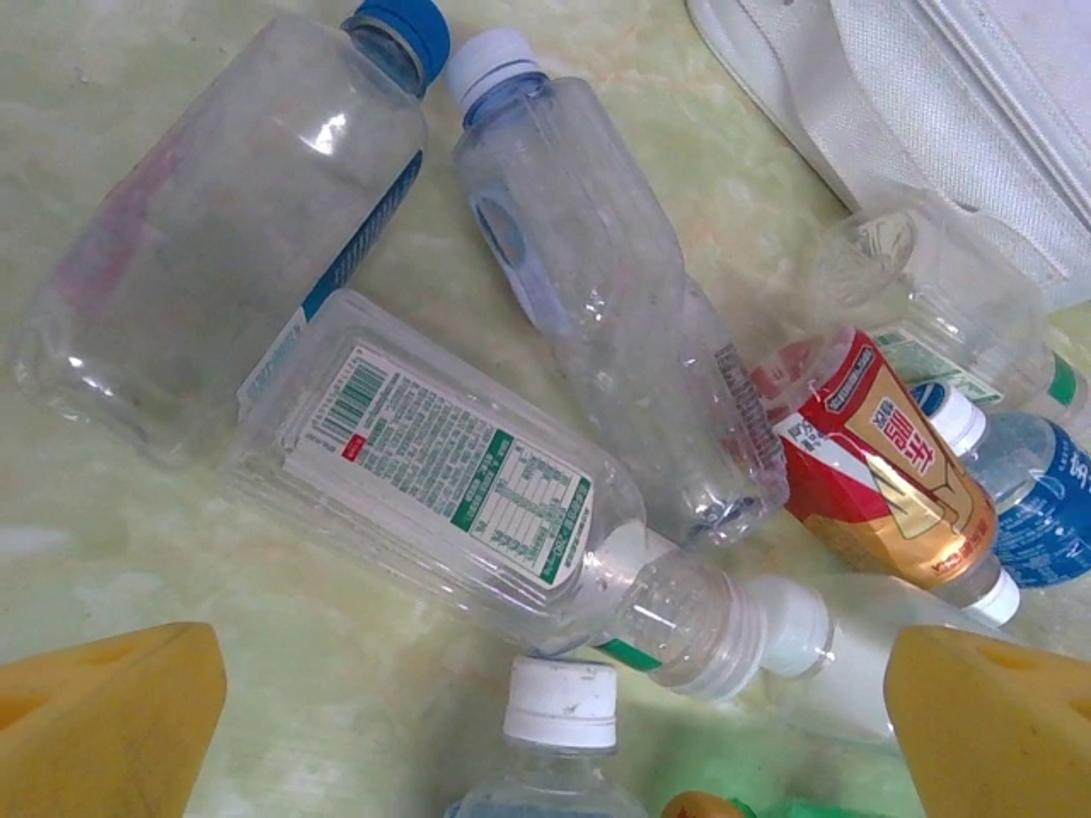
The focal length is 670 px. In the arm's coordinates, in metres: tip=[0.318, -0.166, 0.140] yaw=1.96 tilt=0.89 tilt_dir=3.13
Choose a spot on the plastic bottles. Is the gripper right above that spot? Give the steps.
Plastic bottles: pixel (462, 486)
Spot straight below the gripper: (377, 610)
Offset right in the image: about 0.005 m
Offset up in the image: about 0.029 m
Image right, in the arm's axes = (cos(yaw), sin(yaw)) = (cos(1.96), sin(1.96)) = (-0.379, 0.925)
Image up, in the arm's axes = (-sin(yaw), cos(yaw)) = (-0.925, -0.379)
Move = offset right * image right + offset up * image up = 0.005 * (-0.379, 0.925) + 0.029 * (-0.925, -0.379) = (-0.029, -0.006) m
New position = tip + move = (0.318, -0.166) + (-0.029, -0.006) = (0.289, -0.172) m
Length of the move = sqrt((-0.029)^2 + (-0.006)^2) = 0.030 m
Lined up (within 0.02 m)? 0.030 >= 0.02, so no
